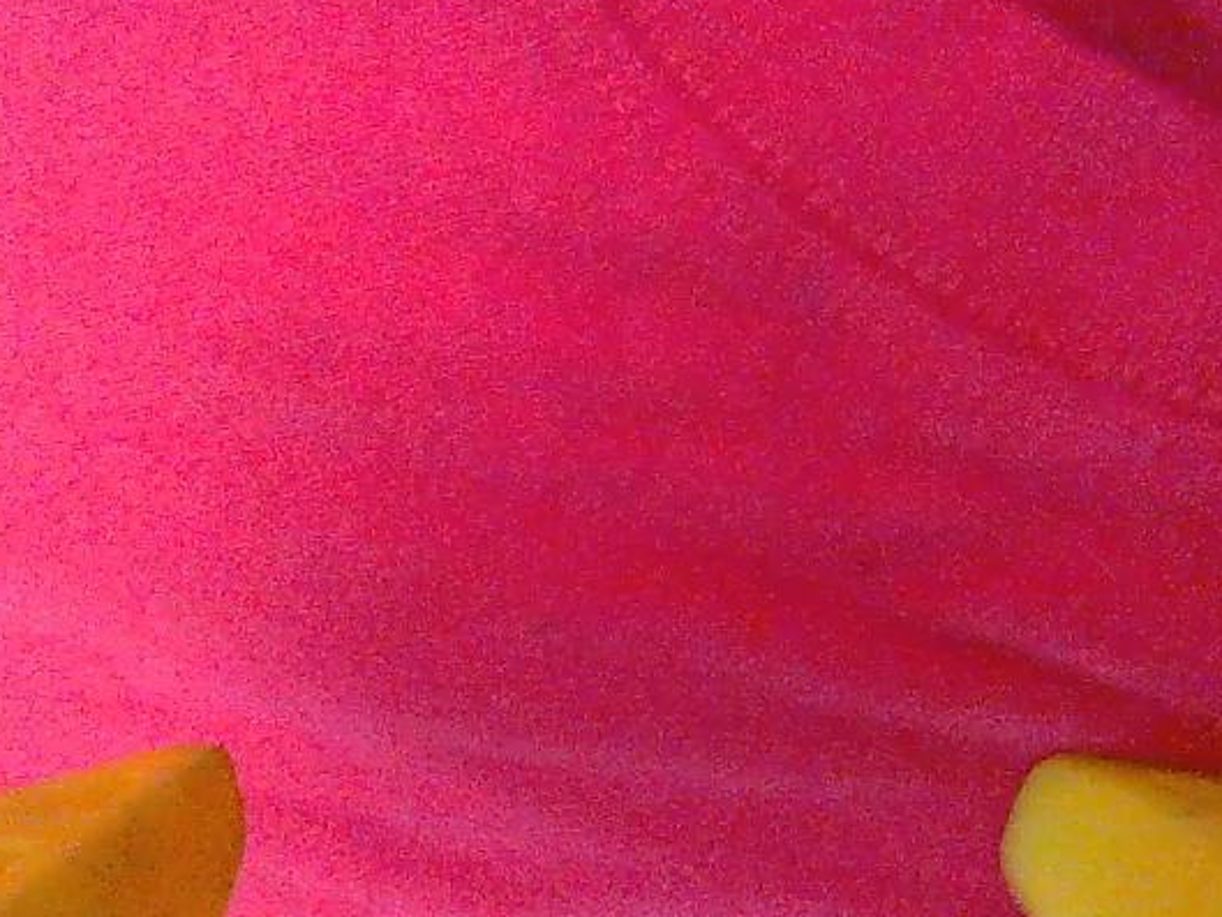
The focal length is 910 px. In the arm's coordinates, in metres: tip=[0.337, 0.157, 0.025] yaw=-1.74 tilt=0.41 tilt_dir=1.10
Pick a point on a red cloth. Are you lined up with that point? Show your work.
Red cloth: at (652, 391)
Spot straight below the gripper: (668, 754)
Error right in the picture ≈ -0.002 m
Error up in the picture ≈ 0.041 m
Picture right, in the arm's axes = (cos(yaw), sin(yaw)) = (cos(-1.74), sin(-1.74)) = (-0.168, -0.986)
Picture up, in the arm's axes = (-sin(yaw), cos(yaw)) = (0.986, -0.168)
Move = error right * picture right + error up * picture up = -0.002 * (-0.168, -0.986) + 0.041 * (0.986, -0.168) = (0.041, -0.005) m
Target = tip + move = (0.337, 0.157) + (0.041, -0.005) = (0.378, 0.152) m
Length of the move = sqrt(0.041^2 + (-0.005)^2) = 0.041 m
Lined up (within 0.02 m)? 0.041 >= 0.02, so no
